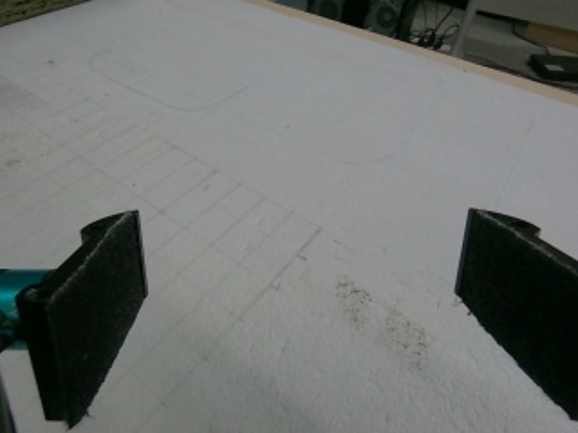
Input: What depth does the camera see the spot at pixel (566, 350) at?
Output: It's about 72 mm away.
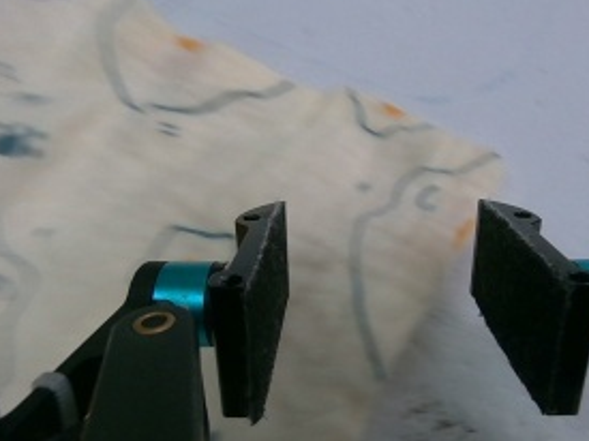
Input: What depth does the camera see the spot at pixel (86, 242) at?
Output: It's about 141 mm away.
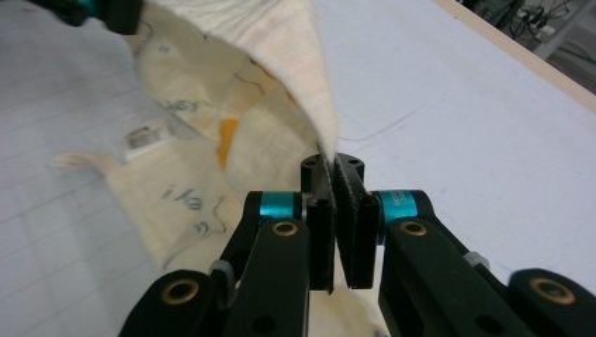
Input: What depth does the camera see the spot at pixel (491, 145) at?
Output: It's about 235 mm away.
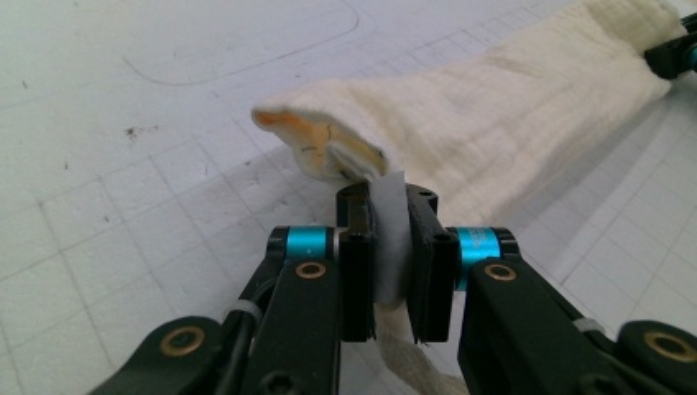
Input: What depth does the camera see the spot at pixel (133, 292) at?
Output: It's about 117 mm away.
